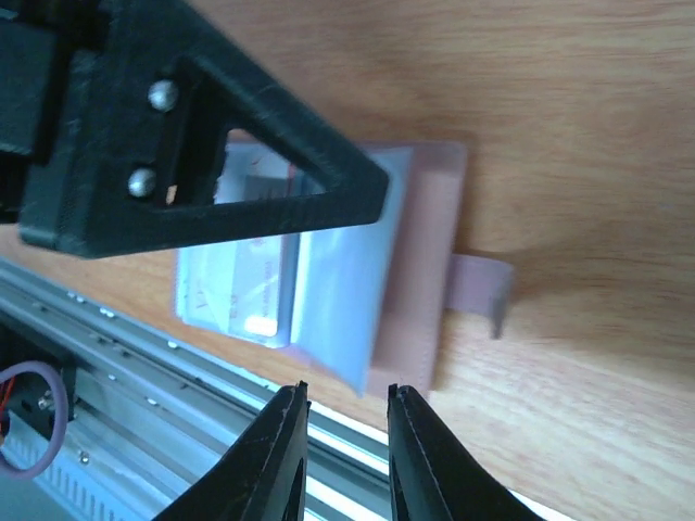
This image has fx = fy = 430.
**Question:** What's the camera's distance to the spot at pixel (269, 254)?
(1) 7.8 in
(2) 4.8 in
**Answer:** (1)

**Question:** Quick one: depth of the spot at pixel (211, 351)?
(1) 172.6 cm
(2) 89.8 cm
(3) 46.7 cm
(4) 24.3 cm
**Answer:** (4)

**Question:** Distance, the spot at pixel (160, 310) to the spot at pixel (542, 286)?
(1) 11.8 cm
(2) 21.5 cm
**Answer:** (2)

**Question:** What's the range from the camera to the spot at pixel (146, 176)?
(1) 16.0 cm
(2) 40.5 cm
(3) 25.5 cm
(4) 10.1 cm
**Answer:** (4)

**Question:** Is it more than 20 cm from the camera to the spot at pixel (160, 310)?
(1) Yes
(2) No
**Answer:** (1)

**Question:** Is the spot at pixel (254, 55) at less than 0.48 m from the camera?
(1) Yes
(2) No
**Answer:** (1)

